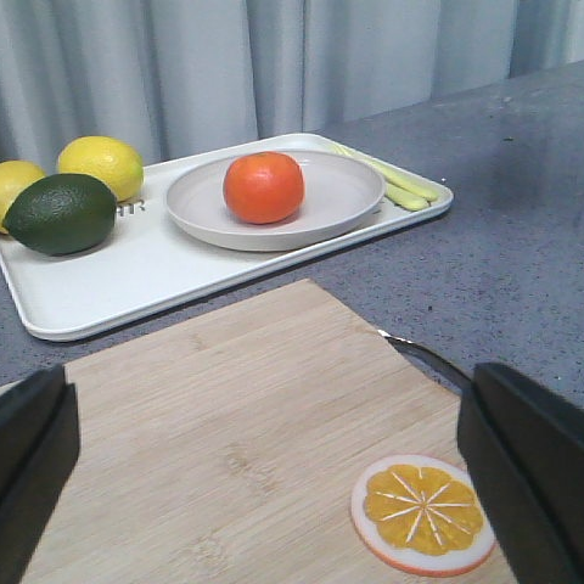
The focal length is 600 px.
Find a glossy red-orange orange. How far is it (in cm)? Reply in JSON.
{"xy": [264, 181], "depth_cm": 48.5}
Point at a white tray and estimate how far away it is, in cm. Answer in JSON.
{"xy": [151, 268], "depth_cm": 47.0}
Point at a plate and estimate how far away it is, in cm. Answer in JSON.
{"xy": [343, 189], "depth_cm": 59.2}
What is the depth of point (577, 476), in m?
0.080
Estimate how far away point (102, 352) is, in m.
0.359
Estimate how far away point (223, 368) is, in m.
0.340
